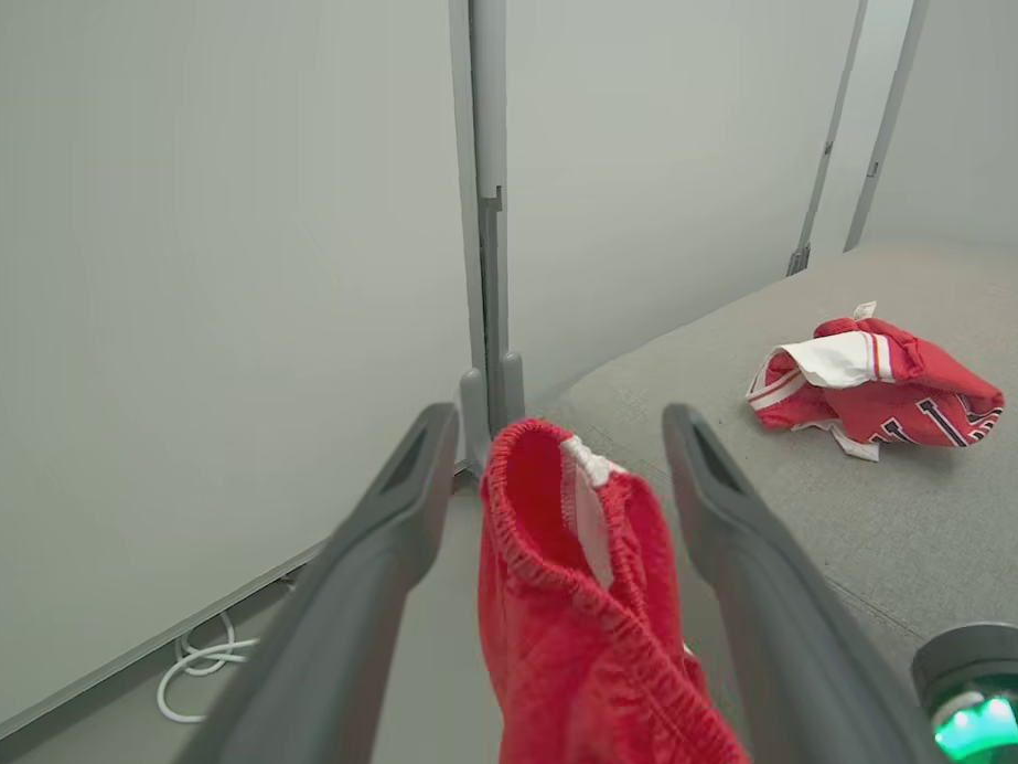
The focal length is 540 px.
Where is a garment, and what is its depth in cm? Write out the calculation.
Location: (876, 388)
Endpoints: (842, 447), (917, 337)
Apparent span = sqrt((917 - 842)^2 + (447 - 337)^2) = 133 px
Real span ≈ 11.1 cm
Depth = focal length * real span / apparent span = 540 * 11.1 / 133 = 45.1 cm
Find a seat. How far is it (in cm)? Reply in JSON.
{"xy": [975, 541], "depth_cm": 38.9}
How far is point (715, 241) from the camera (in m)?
1.15
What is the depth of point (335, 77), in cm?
52.1
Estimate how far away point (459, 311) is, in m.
0.75
